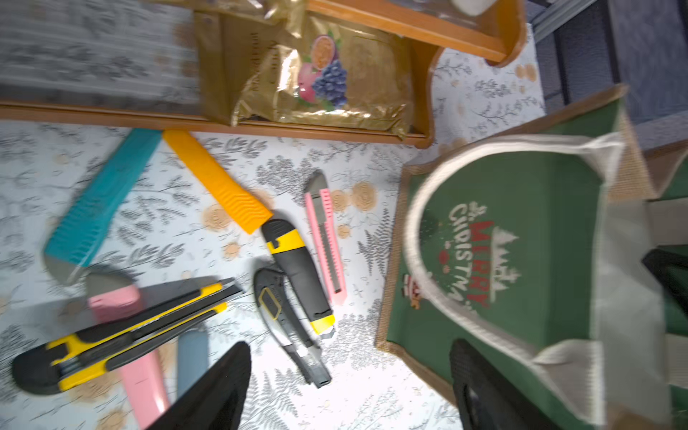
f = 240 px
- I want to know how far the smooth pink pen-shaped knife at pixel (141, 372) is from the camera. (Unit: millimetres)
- Depth: 233mm.
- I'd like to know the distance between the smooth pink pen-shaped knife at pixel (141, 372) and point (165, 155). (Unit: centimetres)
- Estimated: 20.4cm.
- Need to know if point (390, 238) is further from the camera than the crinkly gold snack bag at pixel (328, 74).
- yes
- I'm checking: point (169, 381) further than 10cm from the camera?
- yes
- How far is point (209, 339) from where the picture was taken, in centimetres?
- 26.1cm.
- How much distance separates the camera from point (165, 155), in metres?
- The camera is 0.260m from point (165, 155).
